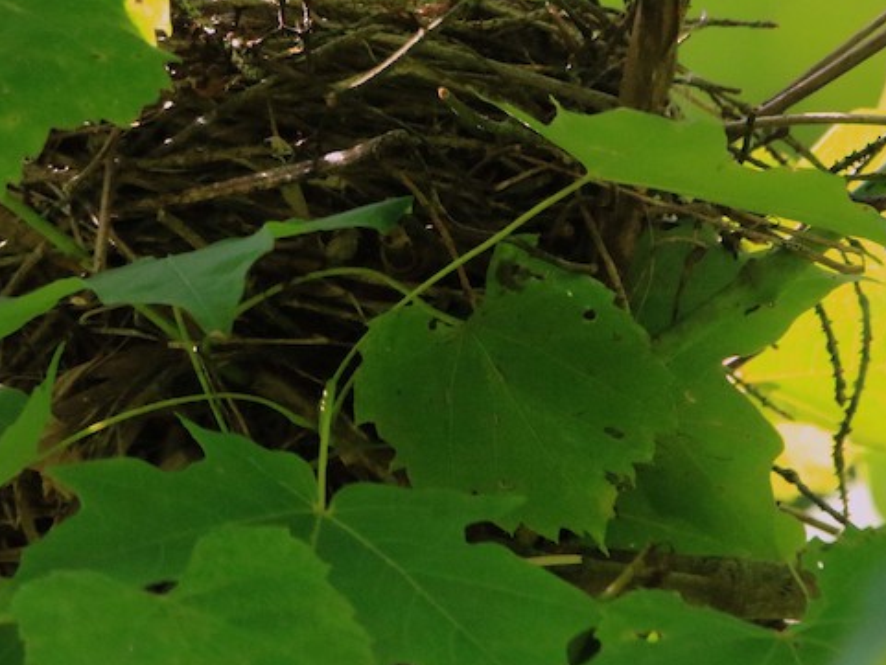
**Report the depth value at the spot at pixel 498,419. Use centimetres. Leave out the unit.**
50.4

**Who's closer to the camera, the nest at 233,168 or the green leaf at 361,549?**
green leaf

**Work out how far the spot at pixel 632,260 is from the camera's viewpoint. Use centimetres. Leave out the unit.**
55.6

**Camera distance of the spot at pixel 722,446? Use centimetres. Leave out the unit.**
53.0

